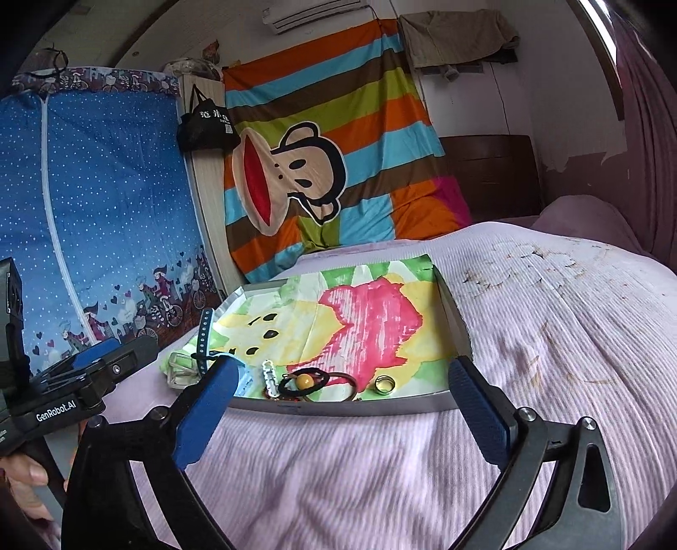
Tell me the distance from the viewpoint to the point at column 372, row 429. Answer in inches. Approximately 7.6in.
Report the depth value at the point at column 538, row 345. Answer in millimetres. 200mm.
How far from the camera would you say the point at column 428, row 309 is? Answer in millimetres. I'd estimate 334mm.
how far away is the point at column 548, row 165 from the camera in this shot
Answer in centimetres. The point at column 548, row 165 sits about 104.9cm away.
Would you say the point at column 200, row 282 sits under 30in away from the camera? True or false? false
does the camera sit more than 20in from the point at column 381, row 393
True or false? false
